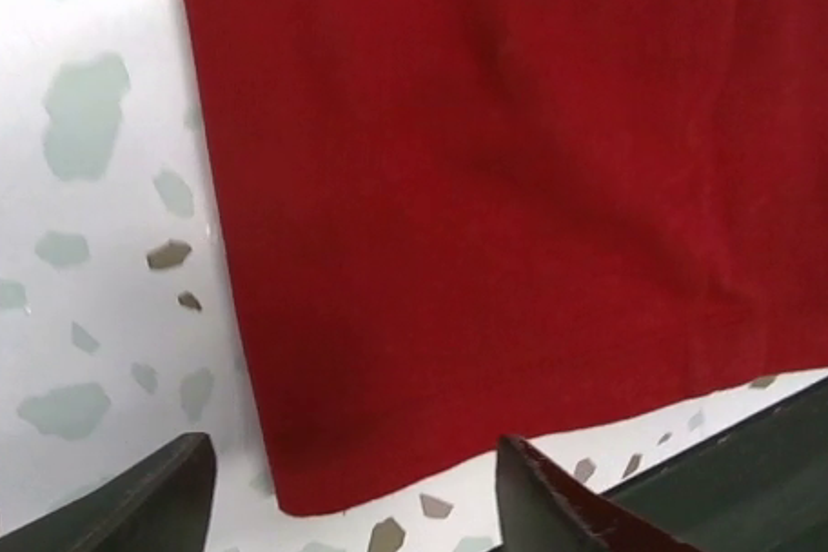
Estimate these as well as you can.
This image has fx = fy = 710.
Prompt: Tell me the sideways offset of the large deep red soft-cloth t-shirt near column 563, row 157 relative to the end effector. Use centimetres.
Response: right: 5.5 centimetres

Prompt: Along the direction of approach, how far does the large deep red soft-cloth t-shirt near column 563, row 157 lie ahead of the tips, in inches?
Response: 3.1 inches

